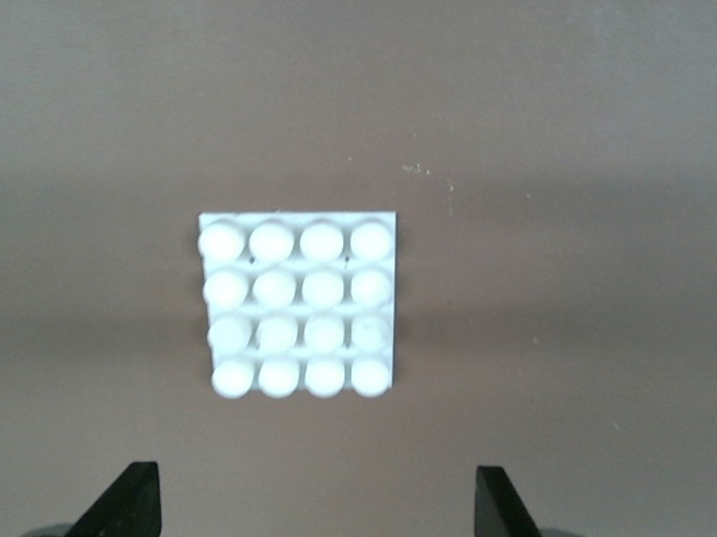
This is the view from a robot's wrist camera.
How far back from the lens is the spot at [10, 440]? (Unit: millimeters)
401
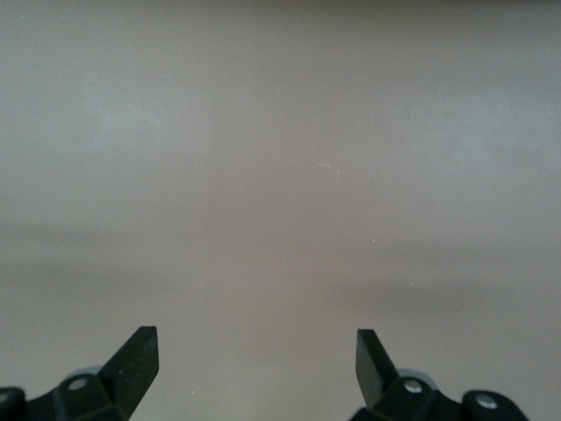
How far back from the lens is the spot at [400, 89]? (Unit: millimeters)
533
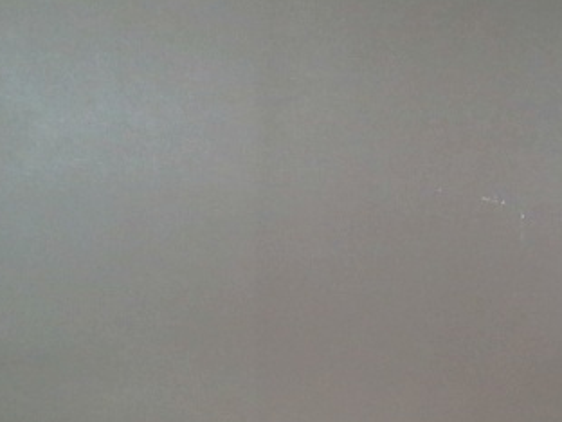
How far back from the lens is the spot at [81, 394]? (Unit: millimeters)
598
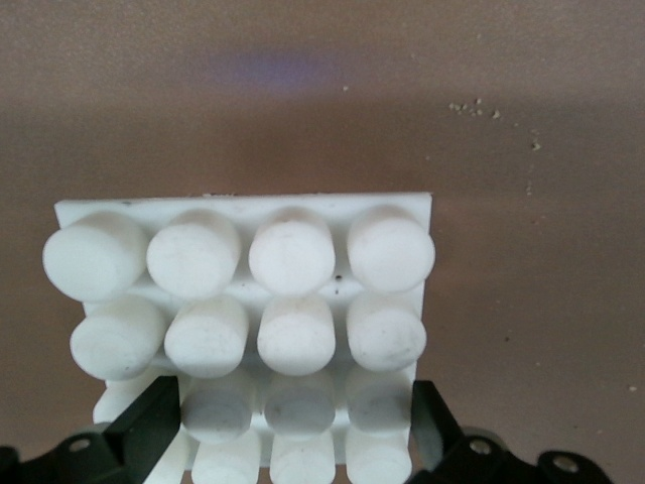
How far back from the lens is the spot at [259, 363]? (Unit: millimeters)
160
